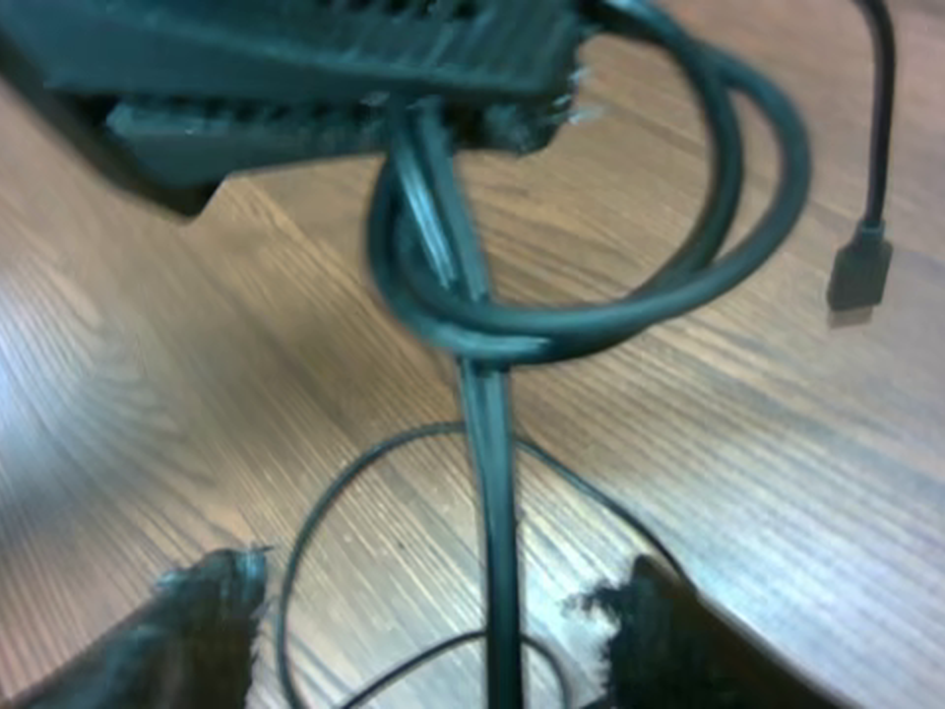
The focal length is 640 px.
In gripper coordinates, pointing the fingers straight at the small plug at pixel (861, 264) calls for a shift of 22.4 centimetres right and 2.9 centimetres down.
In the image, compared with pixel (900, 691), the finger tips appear higher.
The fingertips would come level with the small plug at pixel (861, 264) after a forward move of 26.4 centimetres.
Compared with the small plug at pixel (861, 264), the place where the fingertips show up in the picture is lower.
